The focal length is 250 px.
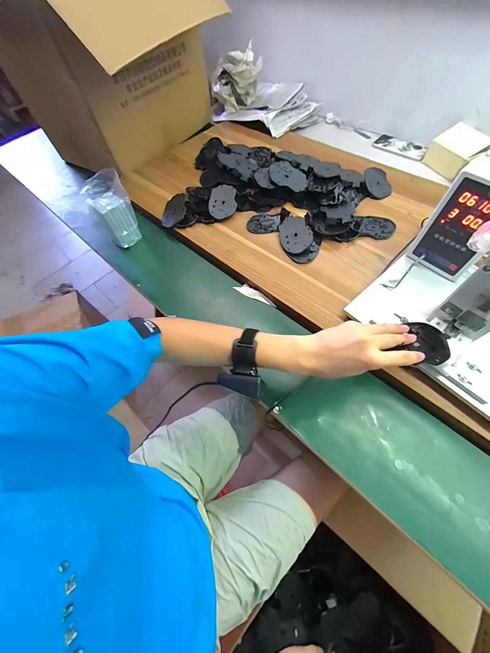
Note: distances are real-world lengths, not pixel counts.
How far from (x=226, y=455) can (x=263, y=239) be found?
20.82 inches

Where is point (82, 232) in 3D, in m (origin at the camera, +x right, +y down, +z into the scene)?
(-0.472, -0.274, 0.723)

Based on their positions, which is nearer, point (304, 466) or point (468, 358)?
point (468, 358)

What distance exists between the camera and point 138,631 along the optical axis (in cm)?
26.2

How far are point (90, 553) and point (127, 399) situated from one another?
1059 mm

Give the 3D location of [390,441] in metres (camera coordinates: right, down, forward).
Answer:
(0.241, 0.190, 0.411)

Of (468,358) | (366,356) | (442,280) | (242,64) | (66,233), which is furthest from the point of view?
(66,233)

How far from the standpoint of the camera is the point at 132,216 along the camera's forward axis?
0.627m

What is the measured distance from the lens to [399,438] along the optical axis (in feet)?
1.359

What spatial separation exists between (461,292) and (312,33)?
1.157 metres

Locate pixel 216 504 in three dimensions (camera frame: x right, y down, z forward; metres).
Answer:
(-0.063, 0.398, 0.559)

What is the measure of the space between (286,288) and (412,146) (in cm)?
75.3

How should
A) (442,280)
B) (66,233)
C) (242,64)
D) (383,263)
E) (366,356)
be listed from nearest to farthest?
(366,356), (442,280), (383,263), (242,64), (66,233)

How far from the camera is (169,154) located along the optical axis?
32.21 inches

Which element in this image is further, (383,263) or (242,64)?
(242,64)

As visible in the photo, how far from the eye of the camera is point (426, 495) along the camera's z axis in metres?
0.375

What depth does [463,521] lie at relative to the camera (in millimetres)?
355

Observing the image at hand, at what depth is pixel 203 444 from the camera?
556mm

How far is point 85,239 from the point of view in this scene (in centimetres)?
71.6

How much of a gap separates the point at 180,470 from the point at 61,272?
165.9 centimetres

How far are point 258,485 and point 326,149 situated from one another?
3.493 ft

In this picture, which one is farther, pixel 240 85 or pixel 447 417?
pixel 240 85

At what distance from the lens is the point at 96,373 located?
29.8 centimetres
